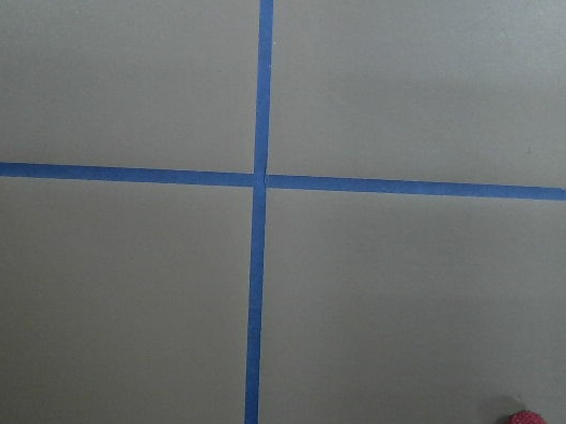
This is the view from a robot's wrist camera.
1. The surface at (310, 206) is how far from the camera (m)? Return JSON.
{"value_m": 0.370}
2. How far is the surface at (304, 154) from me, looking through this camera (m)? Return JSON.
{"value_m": 0.371}
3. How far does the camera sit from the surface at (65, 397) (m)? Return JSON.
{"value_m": 0.356}
